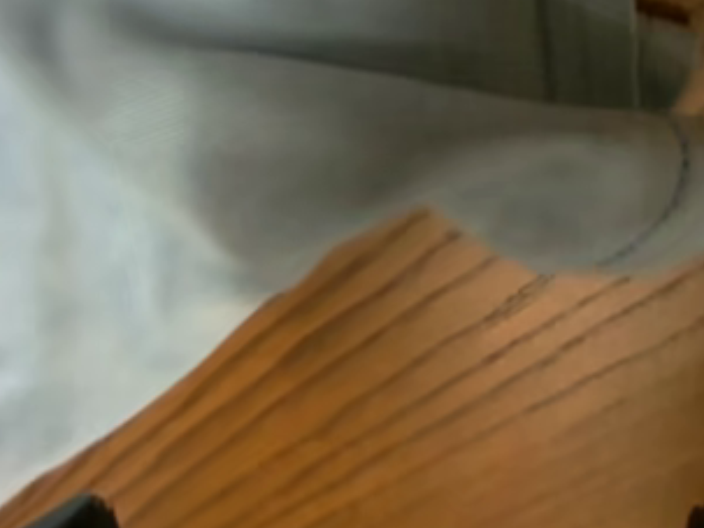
Q1. In this image, is the point at column 89, row 277 over 34 cm away from the camera? Write 1 for yes and 0 for no.
A1. 0

Q2. Which has the lower depth value, the point at column 38, row 501 or the point at column 59, row 243?
A2. point at column 59, row 243

Q3. Compute the depth of the point at column 558, row 524 in camera coordinates. Use centimetres. Just the number.
A3. 20.5

Q4. What's the camera's distance to the point at column 305, row 312 in centimetres? Just the number.
A4. 17.5

